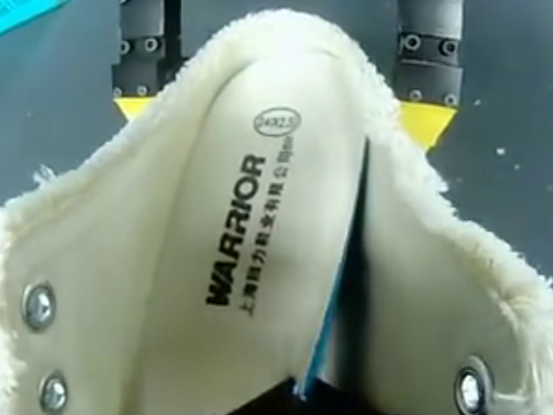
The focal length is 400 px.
farther object (the shoe at pixel (477, 326) | the spot at pixel (133, 58)) - the spot at pixel (133, 58)
depth reading for the spot at pixel (60, 55) - 9.2 in
estimated depth of the spot at pixel (499, 79) - 6.4 in
the spot at pixel (449, 182) distance to camera - 6.1 in
extra depth of the spot at pixel (514, 141) over the spot at pixel (122, 2) - 1.0 in
range the shoe at pixel (477, 326) to the spot at pixel (449, 182) - 4.1 in
